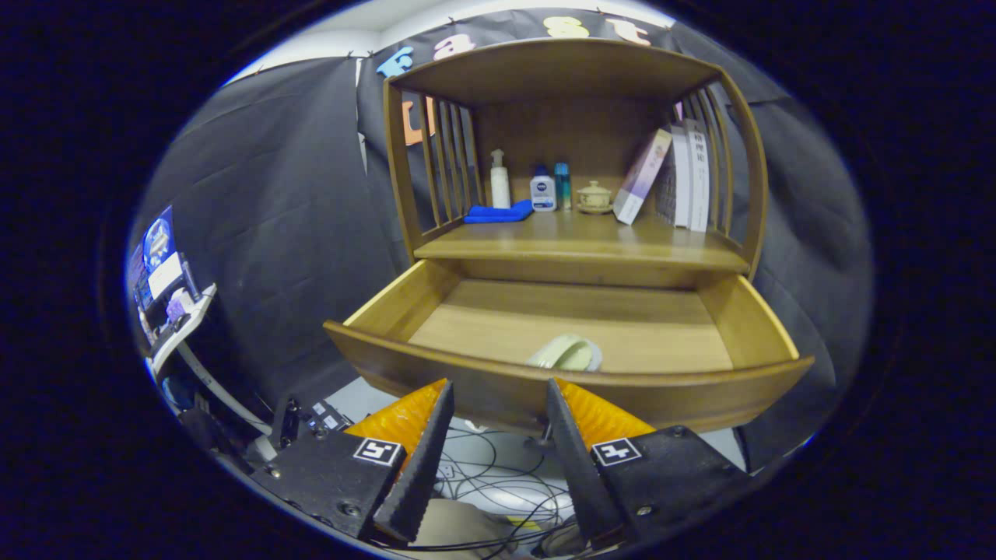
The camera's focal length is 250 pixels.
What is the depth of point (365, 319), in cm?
28.4
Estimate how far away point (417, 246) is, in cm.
40.6
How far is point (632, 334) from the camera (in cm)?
32.3
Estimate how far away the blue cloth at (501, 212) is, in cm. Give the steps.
True size: about 15.6 cm
Edge pixels: (465, 217), (532, 209)
Apparent size = sqrt((532 - 465)^2 + (217 - 209)^2) = 67 px
Depth = focal length * true size / apparent size = 250 * 15.6 / 67 = 58.2 cm
